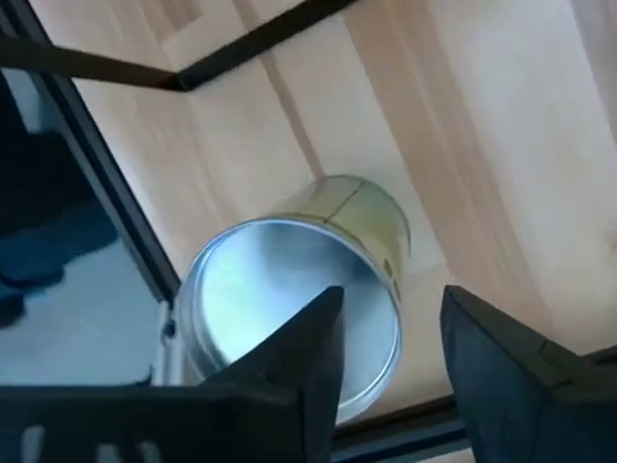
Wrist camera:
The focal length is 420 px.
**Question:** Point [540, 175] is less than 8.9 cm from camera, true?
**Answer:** no

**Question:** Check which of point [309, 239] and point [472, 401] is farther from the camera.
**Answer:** point [309, 239]

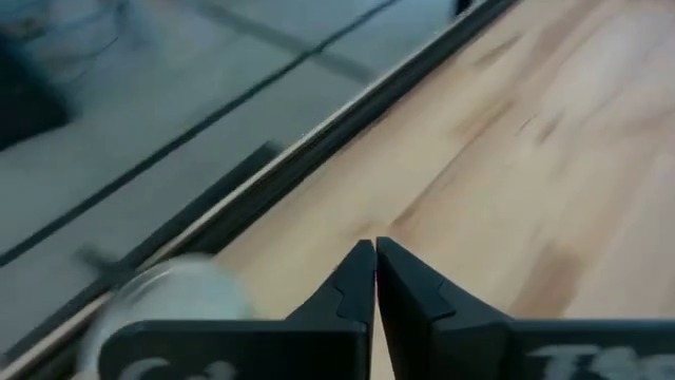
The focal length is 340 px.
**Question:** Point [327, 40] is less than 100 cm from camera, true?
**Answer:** no

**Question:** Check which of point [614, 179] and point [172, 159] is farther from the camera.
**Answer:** point [172, 159]

